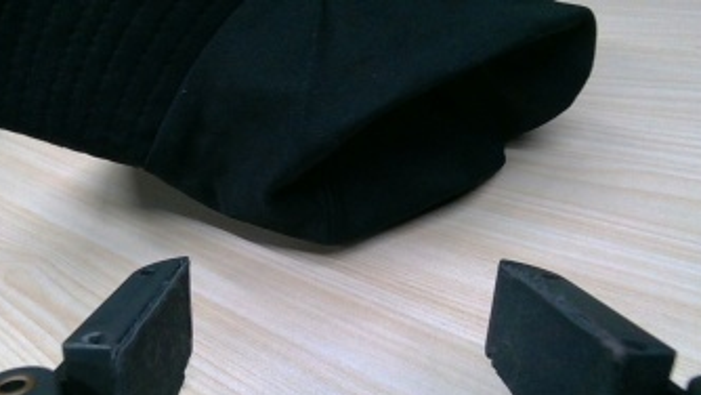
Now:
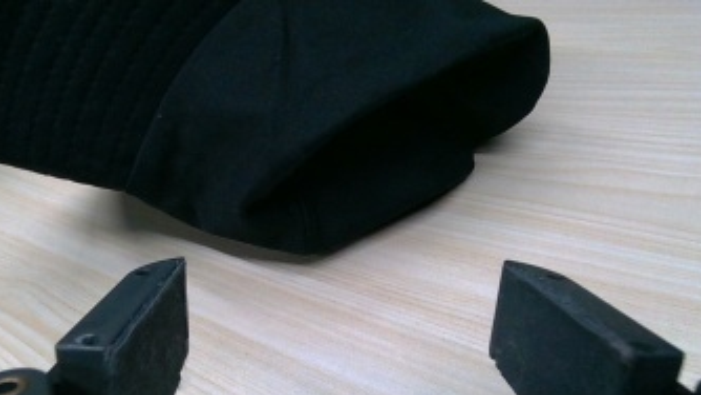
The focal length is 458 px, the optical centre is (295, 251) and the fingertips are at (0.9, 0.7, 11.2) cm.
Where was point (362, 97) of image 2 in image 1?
[401, 83]
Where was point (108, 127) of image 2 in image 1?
[128, 99]
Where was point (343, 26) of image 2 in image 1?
[386, 5]
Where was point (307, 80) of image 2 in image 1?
[344, 61]
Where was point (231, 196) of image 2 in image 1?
[256, 179]
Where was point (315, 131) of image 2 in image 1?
[350, 116]
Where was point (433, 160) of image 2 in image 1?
[464, 153]
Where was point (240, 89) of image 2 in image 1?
[272, 66]
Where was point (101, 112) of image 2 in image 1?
[122, 83]
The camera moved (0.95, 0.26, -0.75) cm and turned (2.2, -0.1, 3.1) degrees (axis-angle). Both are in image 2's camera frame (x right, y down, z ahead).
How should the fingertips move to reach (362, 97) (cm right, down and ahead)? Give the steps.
Match in image 1: (401, 83)
Lens distortion: small
Without the rotation = (401, 83) rotated by (-2.2, 0.1, -3.1) degrees = (392, 97)
Disparity in x = 392 - 362 = 30 px
Pixels from centre = 392 - 295 = 97 px
Depth = (focal length * move right - pixels from centre * move ahead) / disparity = (458 * 0.95 - 97 * (-0.75)) / 30 = (435.1 - (-72.75)) / 30 = 507.85 / 30 = 16.9 cm
Right of the camera = (x - centre x) * depth / focal length = (362 - 295) * 16.9 / 458 = 2.5 cm
Down from the camera = (y - centre y) * depth / focal length = (97 - 251) * 16.9 / 458 = -5.7 cm
Offset = (right, down, depth) - fingertips = (2.5, -5.7, 16.9) - (0.9, 0.7, 11.2) = (1.6, -6.4, 5.7) cm
Between the fingers? no
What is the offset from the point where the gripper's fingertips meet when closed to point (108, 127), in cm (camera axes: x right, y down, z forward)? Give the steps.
Match in image 1: (128, 99)
Lens distortion: small
Without the rotation = (128, 99) rotated by (-2.2, 0.1, -3.1) degrees = (123, 127)
Disparity in x = 123 - 108 = 15 px
Pixels from centre = 123 - 295 = -172 px
Depth = (focal length * move right - pixels from centre * move ahead) / disparity = (458 * 0.95 - (-172) * (-0.75)) / 15 = (435.1 - 129) / 15 = 306.1 / 15 = 20.4 cm
Right of the camera = (x - centre x) * depth / focal length = (108 - 295) * 20.4 / 458 = -8.3 cm
Down from the camera = (y - centre y) * depth / focal length = (127 - 251) * 20.4 / 458 = -5.5 cm
Offset = (right, down, depth) - fingertips = (-8.3, -5.5, 20.4) - (0.9, 0.7, 11.2) = (-9.2, -6.2, 9.2) cm
Between the fingers? no
